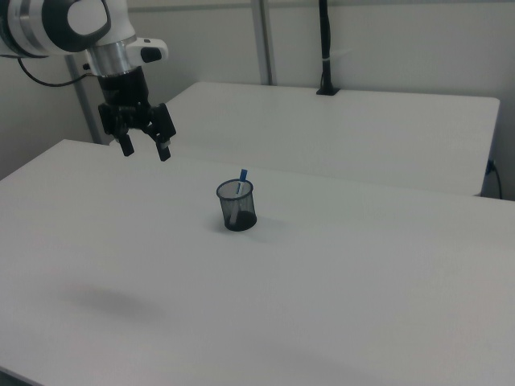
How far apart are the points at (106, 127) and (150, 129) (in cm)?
11.0
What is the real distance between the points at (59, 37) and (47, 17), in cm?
2.8
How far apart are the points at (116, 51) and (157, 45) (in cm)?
6.7
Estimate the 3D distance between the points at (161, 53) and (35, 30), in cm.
19.7
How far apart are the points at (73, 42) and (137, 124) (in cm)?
19.4
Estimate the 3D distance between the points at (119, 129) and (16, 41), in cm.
22.8
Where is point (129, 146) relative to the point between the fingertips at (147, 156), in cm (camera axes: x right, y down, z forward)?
-3.9, -2.0, 1.6
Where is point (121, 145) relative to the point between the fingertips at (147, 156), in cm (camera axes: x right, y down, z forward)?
-4.9, -2.1, 0.3
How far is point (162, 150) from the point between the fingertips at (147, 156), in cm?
5.5
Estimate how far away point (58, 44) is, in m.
0.680
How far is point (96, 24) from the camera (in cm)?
70.6
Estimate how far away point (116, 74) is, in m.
0.801
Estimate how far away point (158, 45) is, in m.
0.798
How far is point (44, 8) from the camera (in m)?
0.656
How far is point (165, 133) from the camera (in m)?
0.837
